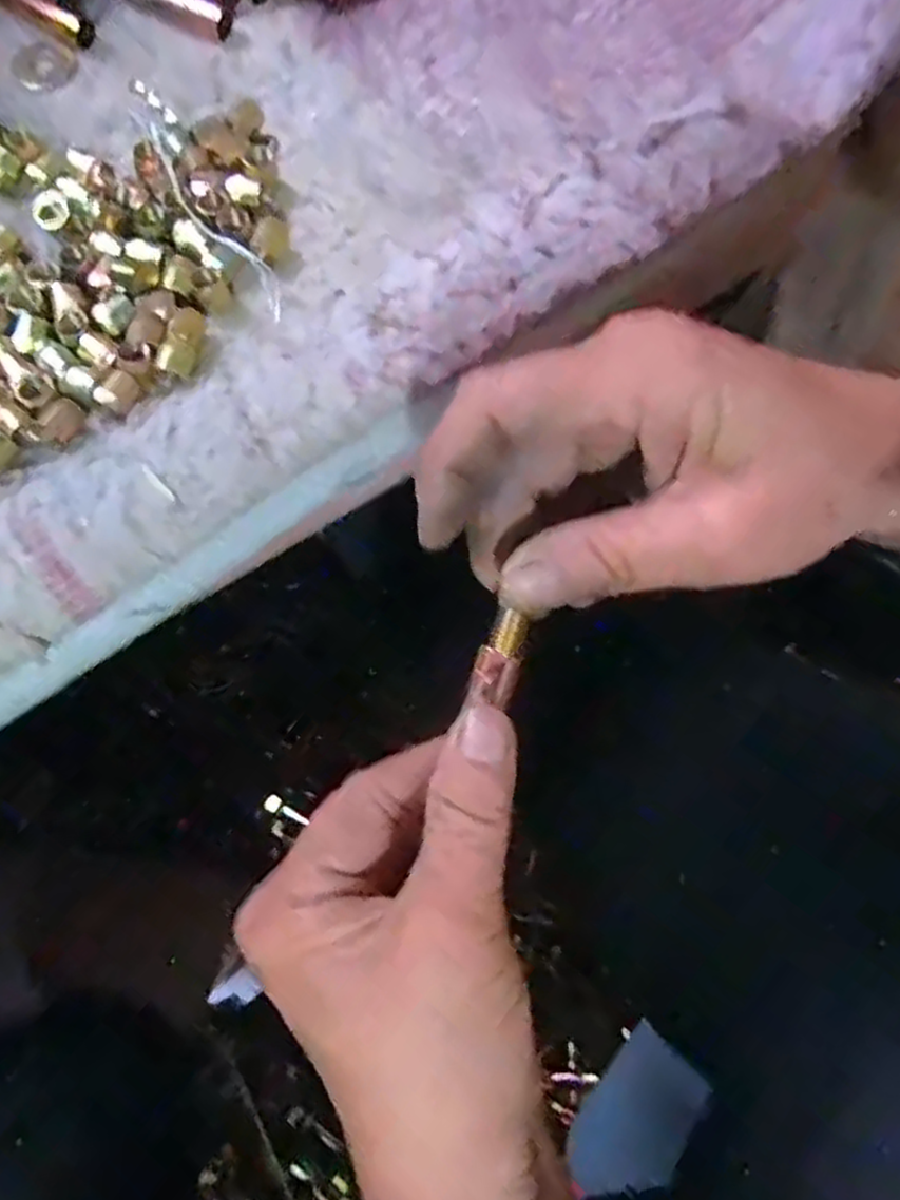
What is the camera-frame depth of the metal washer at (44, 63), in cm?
32.4
